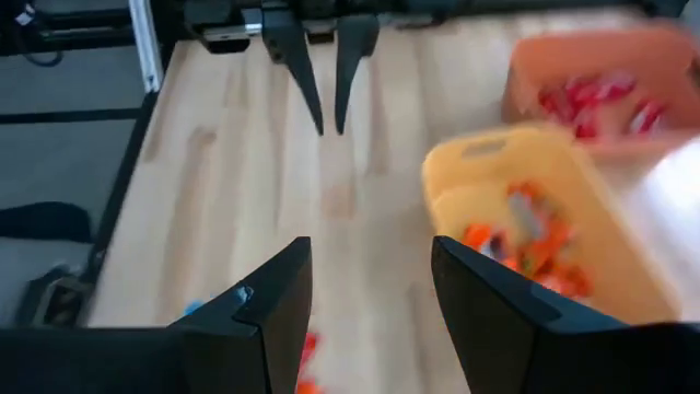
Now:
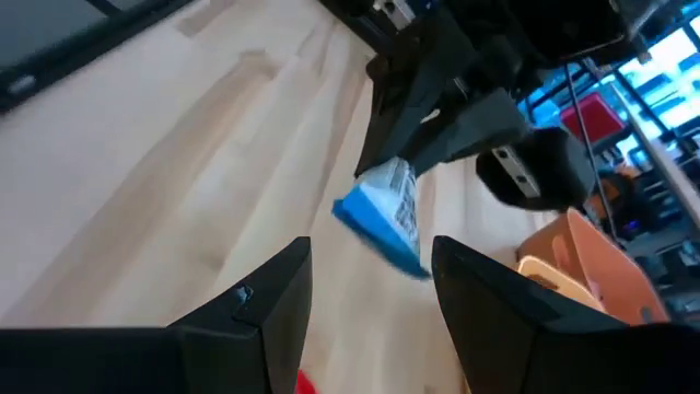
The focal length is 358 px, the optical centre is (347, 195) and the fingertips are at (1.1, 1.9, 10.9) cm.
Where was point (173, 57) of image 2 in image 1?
[151, 183]
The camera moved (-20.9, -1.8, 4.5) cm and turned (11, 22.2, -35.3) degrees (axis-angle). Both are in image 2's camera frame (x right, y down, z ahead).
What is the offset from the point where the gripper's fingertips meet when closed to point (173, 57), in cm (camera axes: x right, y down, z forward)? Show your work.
Match in image 1: (151, 183)
Lens distortion: small
Without the rotation = (151, 183) rotated by (-11, -22.2, 35.3) degrees = (-30, 57)
Disparity in x = -30 − 173 = -203 px
Pixels from centre = -30 − 347 = -377 px
Depth = (focal length × move right − pixels from centre × move ahead) / disparity = (358 × (-20.9) − (-377) × 4.5) / (-203) = (-7482.2 − (-1696.5)) / (-203) = -5785.7 / (-203) = 28.5 cm
Right of the camera ≈ -14.0 cm
Down from the camera ≈ -11.1 cm
Offset = (right, down, depth) − fingertips = (-14.0, -11.1, 28.5) − (1.1, 1.9, 10.9) = (-15.1, -13.0, 17.6) cm
Would the fingertips close on that exact spot? no
